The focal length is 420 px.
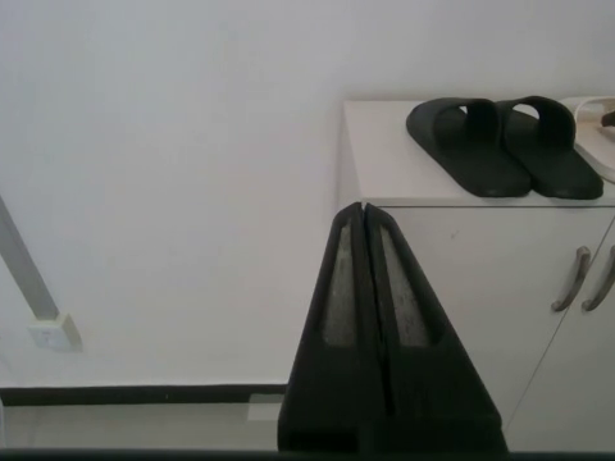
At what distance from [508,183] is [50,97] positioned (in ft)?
1.70

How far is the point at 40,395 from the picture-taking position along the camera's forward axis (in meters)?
0.84

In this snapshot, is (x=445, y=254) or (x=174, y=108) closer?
(x=445, y=254)

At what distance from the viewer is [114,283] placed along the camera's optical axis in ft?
2.24

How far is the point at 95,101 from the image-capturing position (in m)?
0.52

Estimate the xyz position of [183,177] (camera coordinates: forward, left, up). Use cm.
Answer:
(57.4, 16.5, 7.2)

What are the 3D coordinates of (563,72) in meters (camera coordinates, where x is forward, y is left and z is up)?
(0.501, -0.317, 0.196)

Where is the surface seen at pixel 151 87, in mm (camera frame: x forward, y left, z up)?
(508, 184, 170)

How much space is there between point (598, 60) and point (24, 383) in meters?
1.09

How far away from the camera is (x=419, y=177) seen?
1.108ft

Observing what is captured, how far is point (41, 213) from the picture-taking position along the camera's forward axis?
0.61 meters

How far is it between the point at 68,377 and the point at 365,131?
0.76m

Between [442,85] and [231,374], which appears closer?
[442,85]

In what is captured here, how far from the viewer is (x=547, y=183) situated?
312 millimetres

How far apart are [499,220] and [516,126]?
0.416 ft

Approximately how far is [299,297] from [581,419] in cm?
43.7

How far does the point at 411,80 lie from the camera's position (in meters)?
0.50

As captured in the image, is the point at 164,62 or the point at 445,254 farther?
the point at 164,62

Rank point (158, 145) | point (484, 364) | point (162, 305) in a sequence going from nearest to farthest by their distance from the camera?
point (484, 364), point (158, 145), point (162, 305)

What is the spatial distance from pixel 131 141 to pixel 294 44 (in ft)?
0.79

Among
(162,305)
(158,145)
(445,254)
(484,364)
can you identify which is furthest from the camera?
(162,305)

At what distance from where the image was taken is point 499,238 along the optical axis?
13.23 inches

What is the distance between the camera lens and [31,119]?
532 millimetres
